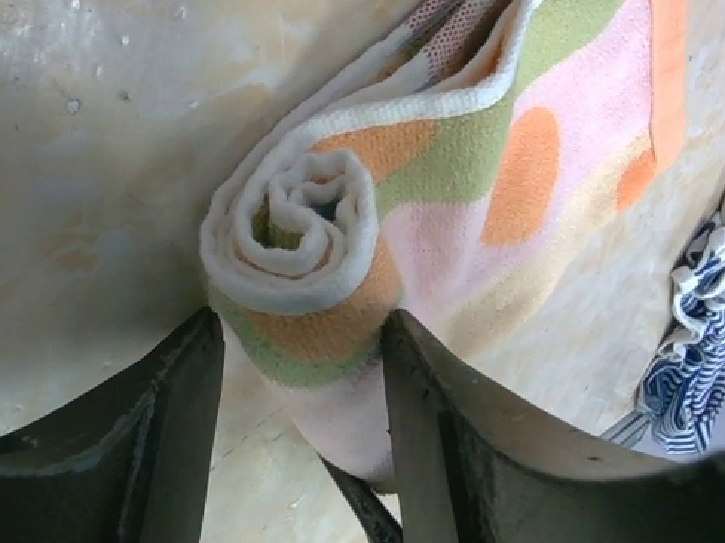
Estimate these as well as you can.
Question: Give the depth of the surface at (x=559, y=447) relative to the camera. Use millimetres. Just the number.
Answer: 76

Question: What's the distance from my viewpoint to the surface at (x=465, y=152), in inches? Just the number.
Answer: 6.4

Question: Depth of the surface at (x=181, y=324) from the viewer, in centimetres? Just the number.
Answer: 13.0

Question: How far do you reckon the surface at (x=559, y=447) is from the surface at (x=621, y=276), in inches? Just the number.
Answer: 14.5

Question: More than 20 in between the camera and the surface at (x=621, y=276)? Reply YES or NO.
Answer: NO

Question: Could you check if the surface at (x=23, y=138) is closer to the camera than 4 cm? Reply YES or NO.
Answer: NO

